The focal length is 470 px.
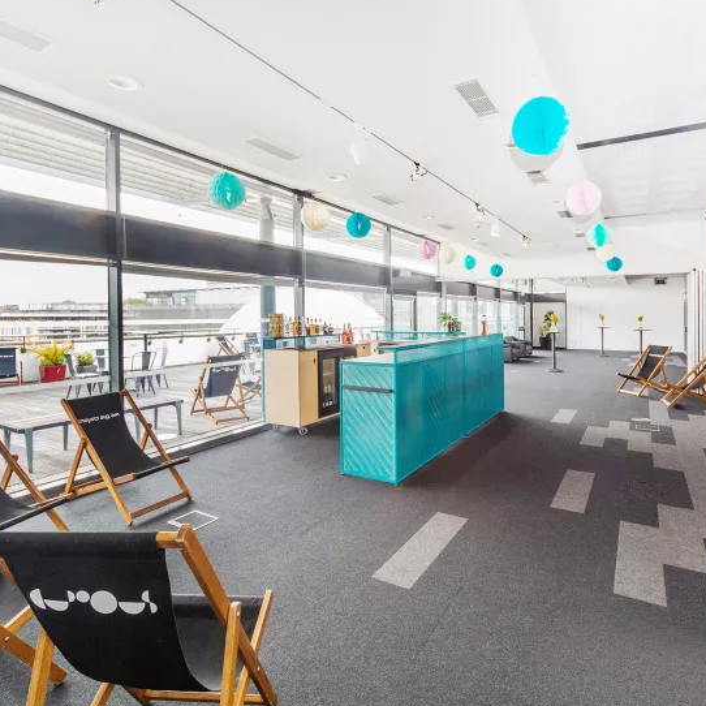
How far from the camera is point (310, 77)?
342 centimetres

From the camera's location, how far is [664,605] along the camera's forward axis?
96.6 inches

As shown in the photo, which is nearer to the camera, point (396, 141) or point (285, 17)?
point (285, 17)

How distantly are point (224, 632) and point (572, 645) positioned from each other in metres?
1.55

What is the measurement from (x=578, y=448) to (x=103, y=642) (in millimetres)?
5019

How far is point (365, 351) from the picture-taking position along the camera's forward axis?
7122mm

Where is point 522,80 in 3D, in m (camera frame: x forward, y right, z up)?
(3.51, 1.24, 2.00)

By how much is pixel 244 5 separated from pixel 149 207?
284cm

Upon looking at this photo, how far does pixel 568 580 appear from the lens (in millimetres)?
2681

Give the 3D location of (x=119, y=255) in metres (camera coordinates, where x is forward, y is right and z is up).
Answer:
(4.45, -2.23, 0.93)

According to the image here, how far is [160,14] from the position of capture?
2659 millimetres

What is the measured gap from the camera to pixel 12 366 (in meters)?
4.02

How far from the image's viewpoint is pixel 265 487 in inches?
163

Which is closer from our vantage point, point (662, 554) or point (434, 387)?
point (662, 554)

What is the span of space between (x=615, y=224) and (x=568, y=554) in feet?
29.3

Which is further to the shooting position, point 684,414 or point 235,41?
point 684,414

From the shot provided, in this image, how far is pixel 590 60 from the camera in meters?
3.38

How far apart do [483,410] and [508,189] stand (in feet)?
9.82

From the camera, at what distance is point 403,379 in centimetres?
419

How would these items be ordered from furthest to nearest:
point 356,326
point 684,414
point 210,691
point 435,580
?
point 356,326
point 684,414
point 435,580
point 210,691

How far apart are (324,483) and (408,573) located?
159cm

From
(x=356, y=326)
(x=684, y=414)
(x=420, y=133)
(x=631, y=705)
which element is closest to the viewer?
(x=631, y=705)

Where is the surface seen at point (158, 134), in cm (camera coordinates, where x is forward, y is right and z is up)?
(472, -197, 220)
